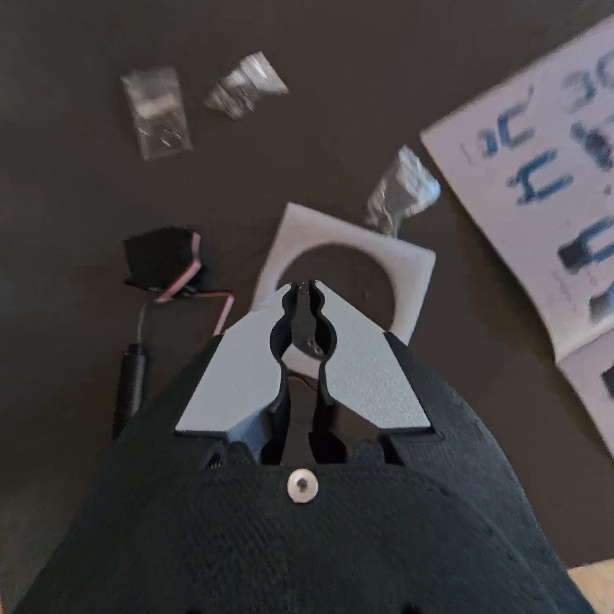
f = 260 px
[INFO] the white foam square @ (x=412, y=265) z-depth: 19 cm
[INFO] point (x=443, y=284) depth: 20 cm
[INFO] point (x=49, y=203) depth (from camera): 20 cm
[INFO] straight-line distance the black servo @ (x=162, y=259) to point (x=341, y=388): 17 cm
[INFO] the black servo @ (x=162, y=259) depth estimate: 18 cm
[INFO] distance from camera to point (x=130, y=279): 18 cm
